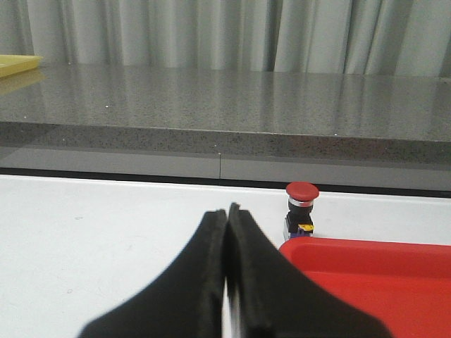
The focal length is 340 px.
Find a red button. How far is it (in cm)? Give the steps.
Location: (303, 191)
Opposite edges: (287, 191), (318, 191)
Size in pixels = 318 - 287 = 31 px
Actual size ≈ 3.8 cm
Distance from the camera = focal length × actual size / size in pixels = 340 × 3.8 / 31 = 41.7 cm
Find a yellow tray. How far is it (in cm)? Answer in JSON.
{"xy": [11, 63], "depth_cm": 93.5}
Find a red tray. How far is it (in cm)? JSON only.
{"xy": [398, 282], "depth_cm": 37.7}
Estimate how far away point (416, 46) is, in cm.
109.4
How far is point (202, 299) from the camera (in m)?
0.068
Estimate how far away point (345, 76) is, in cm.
104.4
